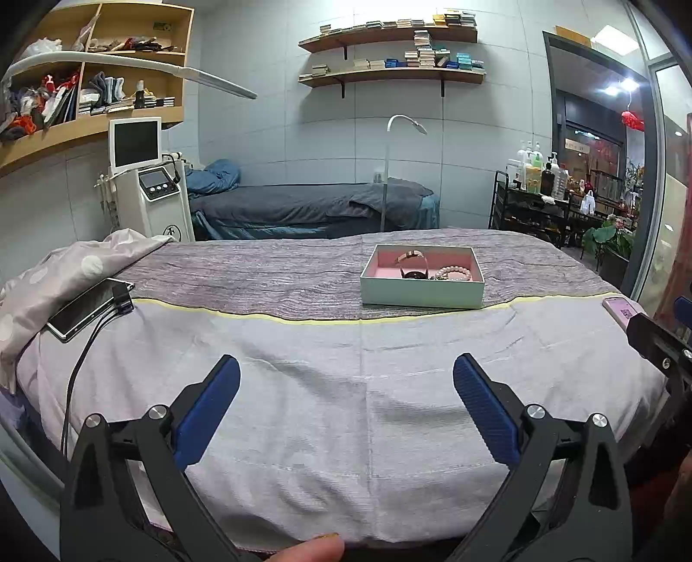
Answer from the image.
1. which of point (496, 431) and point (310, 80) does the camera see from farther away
Point (310, 80).
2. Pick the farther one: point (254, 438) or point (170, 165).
Point (170, 165).
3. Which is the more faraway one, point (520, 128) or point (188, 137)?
Point (188, 137).
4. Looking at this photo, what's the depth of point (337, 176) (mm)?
~1815 mm.
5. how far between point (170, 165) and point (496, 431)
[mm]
~1530 mm.
